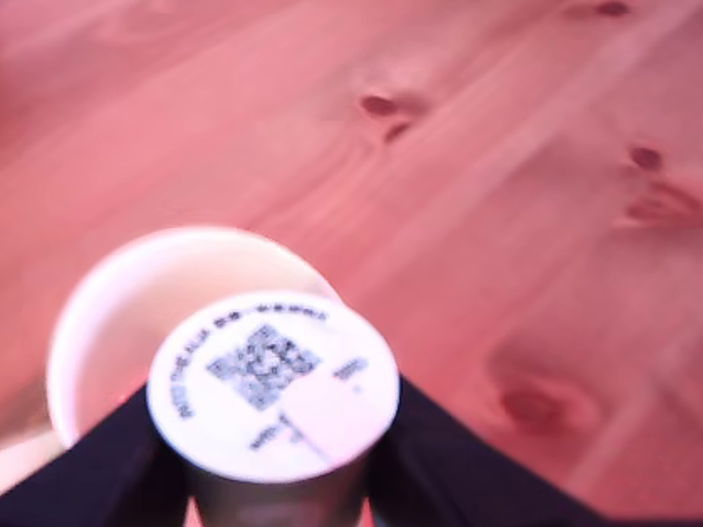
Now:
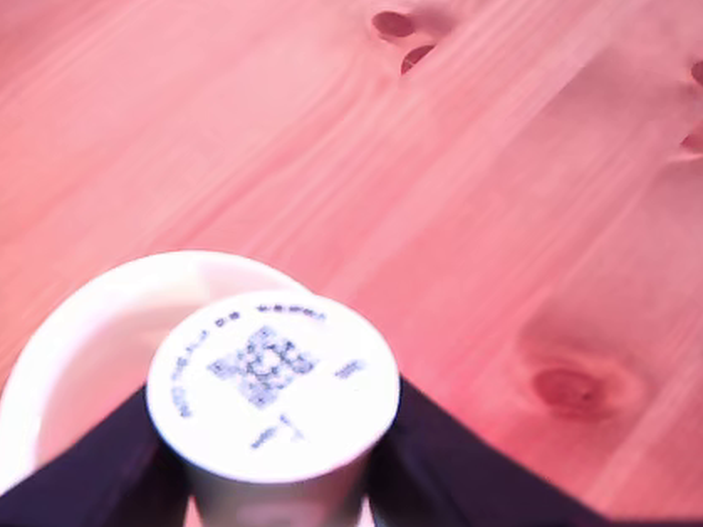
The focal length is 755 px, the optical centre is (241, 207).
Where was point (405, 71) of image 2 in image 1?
[387, 142]
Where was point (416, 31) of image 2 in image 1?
[397, 111]
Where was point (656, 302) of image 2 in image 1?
[608, 339]
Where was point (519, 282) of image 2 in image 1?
[487, 316]
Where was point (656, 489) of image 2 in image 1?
[614, 498]
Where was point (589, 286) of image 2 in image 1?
[548, 322]
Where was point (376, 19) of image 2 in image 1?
[363, 100]
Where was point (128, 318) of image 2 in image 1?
[159, 283]
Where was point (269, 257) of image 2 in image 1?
hidden
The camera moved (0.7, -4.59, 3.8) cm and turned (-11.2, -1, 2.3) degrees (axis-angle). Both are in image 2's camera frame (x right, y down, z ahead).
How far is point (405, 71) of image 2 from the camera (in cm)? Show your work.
Same point in image 1: (387, 142)
Lens distortion: small
With the camera's turn undone = (387, 142) rotated by (11.2, 1, -2.3) degrees = (401, -18)
Parallax in y = -18 − 71 = -89 px
Pixels from centre = -18 − 207 = -225 px
Depth = (focal length × move down − pixels from centre × move ahead) ÷ parallax = (755 × (-4.59) − (-225) × 3.8) ÷ (-89) = (-3465.45 − (-855)) ÷ (-89) = -2610.45 ÷ (-89) = 29.3 cm
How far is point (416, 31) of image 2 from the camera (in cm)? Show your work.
Same point in image 1: (397, 111)
Lens distortion: small
With the camera's turn undone = (397, 111) rotated by (11.2, 1, -2.3) degrees = (411, -52)
Parallax in y = -52 − 31 = -83 px
Pixels from centre = -52 − 207 = -259 px
Depth = (focal length × move down − pixels from centre × move ahead) ÷ parallax = (755 × (-4.59) − (-259) × 3.8) ÷ (-83) = (-3465.45 − (-984.2)) ÷ (-83) = -2481.25 ÷ (-83) = 29.9 cm
